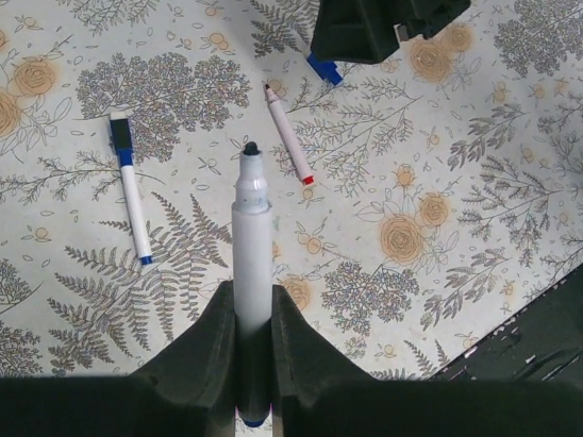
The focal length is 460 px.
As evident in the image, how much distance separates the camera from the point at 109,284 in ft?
1.024

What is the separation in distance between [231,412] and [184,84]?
0.302 m

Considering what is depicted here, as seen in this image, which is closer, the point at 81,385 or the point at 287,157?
the point at 81,385

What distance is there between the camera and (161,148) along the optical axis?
341 millimetres

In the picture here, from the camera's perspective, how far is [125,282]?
31.5cm

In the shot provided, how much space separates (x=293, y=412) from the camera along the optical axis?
0.190ft

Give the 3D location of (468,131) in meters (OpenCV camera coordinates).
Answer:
(0.160, -0.079, 0.428)

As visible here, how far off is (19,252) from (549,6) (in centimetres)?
54.0

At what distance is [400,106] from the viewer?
0.411 meters

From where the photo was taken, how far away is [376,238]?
0.380 meters

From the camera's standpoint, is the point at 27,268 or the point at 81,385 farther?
the point at 27,268

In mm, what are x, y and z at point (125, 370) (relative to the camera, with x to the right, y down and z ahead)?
(-115, 105, 304)

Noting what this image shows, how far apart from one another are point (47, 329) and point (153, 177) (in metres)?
0.129

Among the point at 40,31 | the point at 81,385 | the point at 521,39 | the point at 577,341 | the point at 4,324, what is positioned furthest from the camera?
the point at 521,39

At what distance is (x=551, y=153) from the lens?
1.483 feet

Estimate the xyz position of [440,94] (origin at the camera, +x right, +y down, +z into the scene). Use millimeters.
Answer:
(134, -112, 426)

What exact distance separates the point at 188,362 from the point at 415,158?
0.355 metres

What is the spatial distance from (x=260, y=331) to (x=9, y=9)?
0.346m

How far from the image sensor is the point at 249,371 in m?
0.112

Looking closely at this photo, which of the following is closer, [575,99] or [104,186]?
[104,186]

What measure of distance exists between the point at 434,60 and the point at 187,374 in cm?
42.1

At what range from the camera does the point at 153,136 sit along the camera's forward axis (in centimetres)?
34.1

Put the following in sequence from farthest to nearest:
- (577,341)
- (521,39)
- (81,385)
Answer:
(521,39) → (577,341) → (81,385)
